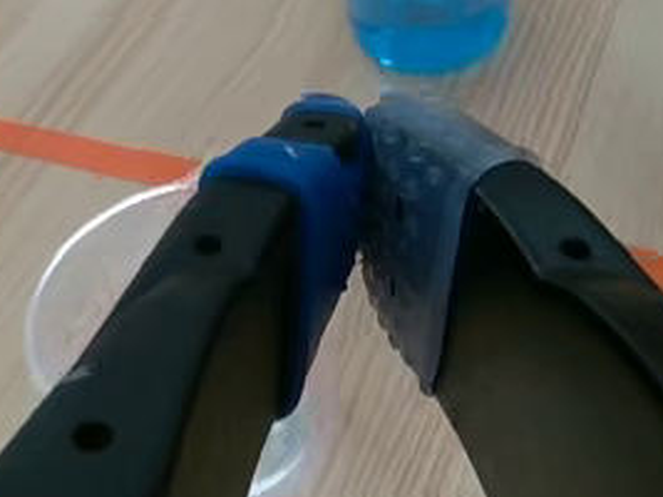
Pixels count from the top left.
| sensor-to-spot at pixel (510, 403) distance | 7.9 centimeters |
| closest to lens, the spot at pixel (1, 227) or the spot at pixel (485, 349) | the spot at pixel (485, 349) |
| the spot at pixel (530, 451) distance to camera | 7.7 centimeters |
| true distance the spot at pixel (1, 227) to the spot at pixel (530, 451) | 41.6 centimeters |
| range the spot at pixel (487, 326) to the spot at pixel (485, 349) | 0.2 centimeters |
